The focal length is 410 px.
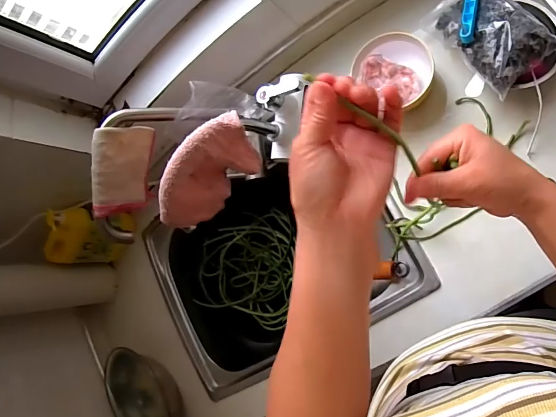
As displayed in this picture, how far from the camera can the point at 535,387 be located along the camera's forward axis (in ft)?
0.69

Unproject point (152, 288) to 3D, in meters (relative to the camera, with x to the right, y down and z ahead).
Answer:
(-0.323, 0.186, 0.968)

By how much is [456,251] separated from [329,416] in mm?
393

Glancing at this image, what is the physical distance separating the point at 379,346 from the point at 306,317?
379 millimetres

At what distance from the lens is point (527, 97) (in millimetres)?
529

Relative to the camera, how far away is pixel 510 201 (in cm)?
29.8

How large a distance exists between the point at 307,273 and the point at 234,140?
0.31 metres

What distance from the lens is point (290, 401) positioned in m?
0.31

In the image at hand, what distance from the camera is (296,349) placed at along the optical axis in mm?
318

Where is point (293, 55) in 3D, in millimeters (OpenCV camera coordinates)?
(16, -297, 767)

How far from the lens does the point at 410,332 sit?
2.012 ft

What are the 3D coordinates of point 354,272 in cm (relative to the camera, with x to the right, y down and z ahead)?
(5.6, 4.7, 29.6)

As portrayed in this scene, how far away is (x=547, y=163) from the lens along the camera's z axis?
518 millimetres

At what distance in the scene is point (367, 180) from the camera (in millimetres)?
294

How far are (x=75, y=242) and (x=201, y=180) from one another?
1.646ft

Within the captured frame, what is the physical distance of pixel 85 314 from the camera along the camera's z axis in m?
1.10
